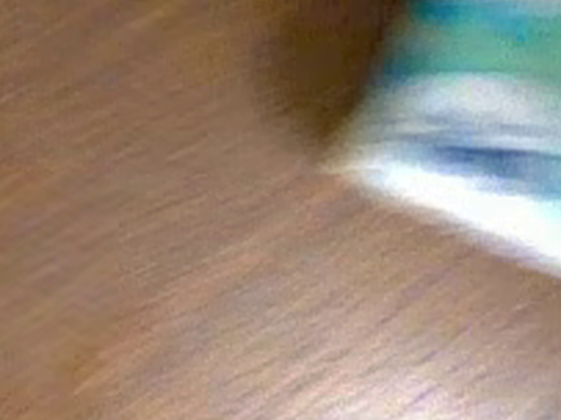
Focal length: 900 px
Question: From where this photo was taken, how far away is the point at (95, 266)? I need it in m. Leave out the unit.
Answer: 0.187

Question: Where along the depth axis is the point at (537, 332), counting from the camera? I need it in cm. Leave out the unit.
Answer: 22.2

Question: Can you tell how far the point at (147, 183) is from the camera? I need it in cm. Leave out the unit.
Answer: 18.9

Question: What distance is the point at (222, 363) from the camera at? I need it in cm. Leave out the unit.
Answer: 19.9

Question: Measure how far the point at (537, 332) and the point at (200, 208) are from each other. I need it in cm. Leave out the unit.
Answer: 8.5

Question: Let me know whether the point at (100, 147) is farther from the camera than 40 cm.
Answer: no

